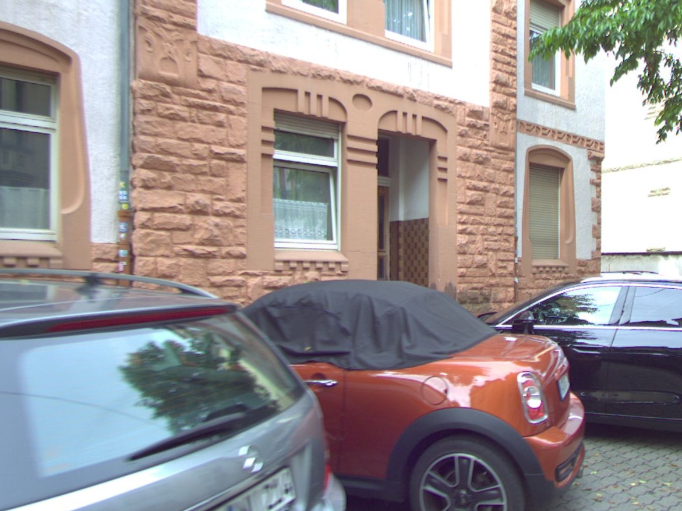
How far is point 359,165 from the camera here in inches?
355

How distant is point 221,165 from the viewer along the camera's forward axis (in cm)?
783

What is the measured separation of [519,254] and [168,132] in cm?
693

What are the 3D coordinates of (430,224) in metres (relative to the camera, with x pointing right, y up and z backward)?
(1.57, 0.52, -10.00)

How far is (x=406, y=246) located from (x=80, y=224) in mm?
5551

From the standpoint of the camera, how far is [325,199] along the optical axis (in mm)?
9394

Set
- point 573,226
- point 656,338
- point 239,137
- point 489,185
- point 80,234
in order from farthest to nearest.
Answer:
1. point 573,226
2. point 489,185
3. point 239,137
4. point 80,234
5. point 656,338

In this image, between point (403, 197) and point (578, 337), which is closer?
point (578, 337)

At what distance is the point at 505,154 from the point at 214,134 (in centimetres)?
558

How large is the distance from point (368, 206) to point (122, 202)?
3.54 meters

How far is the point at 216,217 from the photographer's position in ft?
25.5

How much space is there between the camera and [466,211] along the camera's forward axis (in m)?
10.2

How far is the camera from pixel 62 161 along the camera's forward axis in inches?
281

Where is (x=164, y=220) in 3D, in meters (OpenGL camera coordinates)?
(-2.16, 0.41, -7.42)

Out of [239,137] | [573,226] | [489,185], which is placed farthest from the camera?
[573,226]

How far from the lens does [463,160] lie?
1014 centimetres

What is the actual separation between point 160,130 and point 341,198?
9.20 ft

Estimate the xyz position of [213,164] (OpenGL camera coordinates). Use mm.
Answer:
(-1638, 1134, -7781)

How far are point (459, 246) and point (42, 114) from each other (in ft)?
21.1

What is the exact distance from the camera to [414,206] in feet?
34.5

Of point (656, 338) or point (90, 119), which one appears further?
point (90, 119)

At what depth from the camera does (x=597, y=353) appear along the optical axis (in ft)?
15.7

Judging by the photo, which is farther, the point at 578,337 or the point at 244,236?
the point at 244,236
